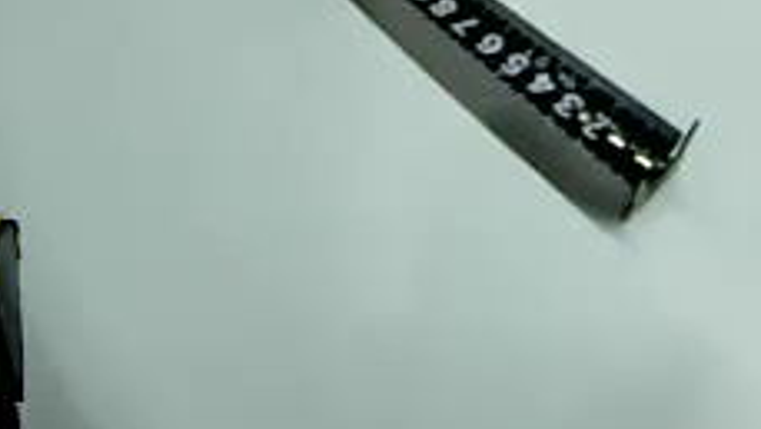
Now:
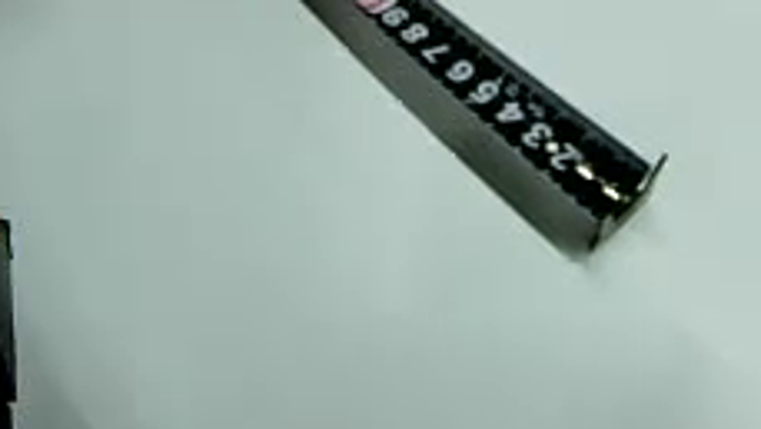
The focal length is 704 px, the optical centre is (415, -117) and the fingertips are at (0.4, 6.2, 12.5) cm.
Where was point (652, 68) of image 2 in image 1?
[678, 41]
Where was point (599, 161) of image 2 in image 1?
[631, 129]
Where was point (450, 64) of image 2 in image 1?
[480, 38]
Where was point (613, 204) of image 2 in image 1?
[646, 171]
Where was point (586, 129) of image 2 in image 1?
[617, 98]
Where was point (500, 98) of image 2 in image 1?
[530, 69]
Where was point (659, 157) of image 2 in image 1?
[691, 124]
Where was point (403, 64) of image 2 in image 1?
[434, 38]
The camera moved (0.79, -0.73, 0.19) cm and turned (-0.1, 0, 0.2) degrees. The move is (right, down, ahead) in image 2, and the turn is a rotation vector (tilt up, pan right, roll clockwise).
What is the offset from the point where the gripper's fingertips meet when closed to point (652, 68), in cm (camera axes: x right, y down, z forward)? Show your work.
Match in image 1: (678, 41)
Lens distortion: noticeable, but triangulation still works here
Corrected for the turn = (678, 41) rotated by (0.1, 0, -0.2) degrees = (678, 39)
Disparity in y = 39 - 68 = -29 px
Pixels from centre = 39 - (-117) = 156 px
Depth = (focal length * move down - pixels from centre * move ahead) / disparity = (704 * (-0.73) - 156 * 0.19) / (-29) = (-513.92 - 29.64) / (-29) = -543.56 / (-29) = 18.7 cm
Right of the camera ≈ 6.8 cm
Down from the camera ≈ 5.3 cm
From the fingertips = (right, down, depth) - fingertips = (6.8, 5.3, 18.7) - (0.4, 6.2, 12.5) = (6.4, -0.9, 6.2) cm
Is that point where the fingertips would close? no
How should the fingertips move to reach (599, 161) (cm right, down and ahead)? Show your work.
Match in image 1: (631, 129)
Lens distortion: too large to triangulate
Estimated depth ≈ 16.0 cm
Right of the camera ≈ 4.6 cm
Down from the camera ≈ 6.8 cm
From the fingertips = (right, down, depth) - fingertips = (4.6, 6.8, 16.0) - (0.4, 6.2, 12.5) = (4.2, 0.6, 3.5) cm
Is that point where the fingertips would close? no
